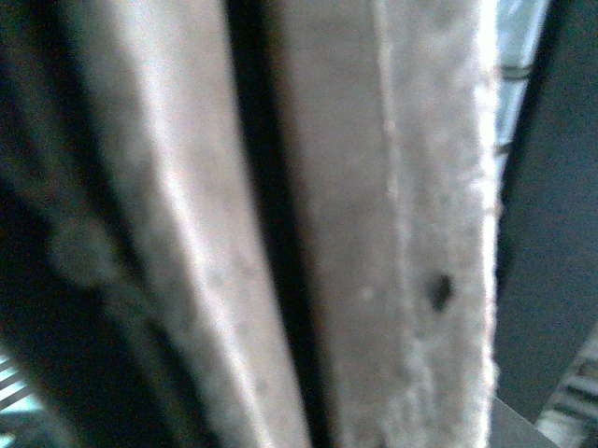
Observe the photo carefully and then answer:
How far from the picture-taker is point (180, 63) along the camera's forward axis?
0.049m

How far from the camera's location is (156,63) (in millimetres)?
47
